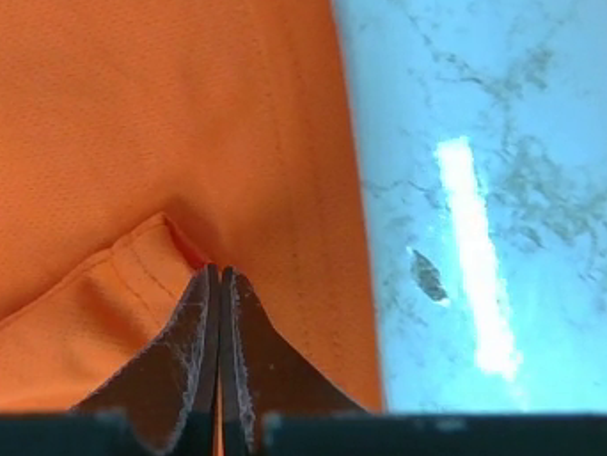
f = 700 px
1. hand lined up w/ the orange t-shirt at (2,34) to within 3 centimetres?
no
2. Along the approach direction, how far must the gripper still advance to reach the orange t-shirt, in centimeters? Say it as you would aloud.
five centimetres
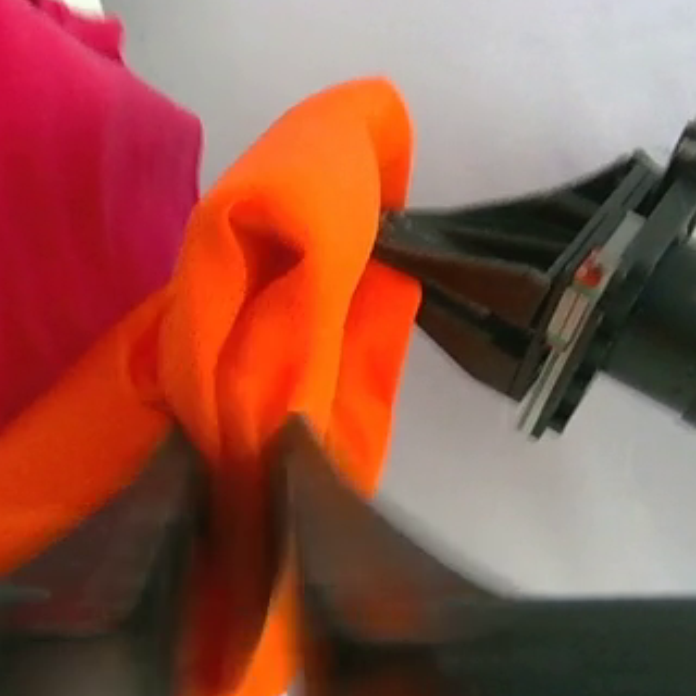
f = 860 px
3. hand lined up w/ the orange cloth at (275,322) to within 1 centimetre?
no
